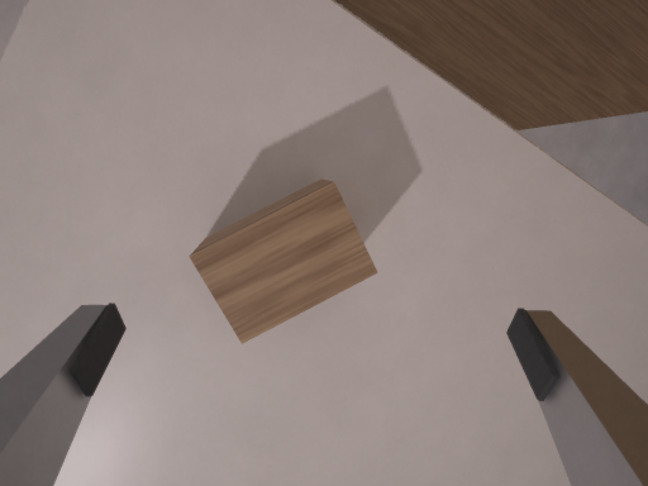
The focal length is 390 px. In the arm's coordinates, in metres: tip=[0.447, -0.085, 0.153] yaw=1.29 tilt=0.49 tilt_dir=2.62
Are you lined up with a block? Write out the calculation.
Block: pixel (284, 260)
Spot straight below the gripper: (291, 236)
Gap right in the picture ≈ -0.004 m
Gap up in the picture ≈ -0.014 m
Picture right, in the arm's axes = (cos(yaw), sin(yaw)) = (cos(1.29), sin(1.29)) = (0.277, 0.961)
Picture up, in the arm's axes = (-sin(yaw), cos(yaw)) = (-0.961, 0.277)
Move = gap right × picture right + gap up × picture up = -0.004 × (0.277, 0.961) + (-0.014) × (-0.961, 0.277) = (0.012, -0.008) m
Goal = tip + move = (0.447, -0.085) + (0.012, -0.008) = (0.459, -0.093) m
Length of the move = √(0.012² + (-0.008)²) = 0.014 m
Lined up (within 0.02 m)? 0.014 < 0.02, so yes
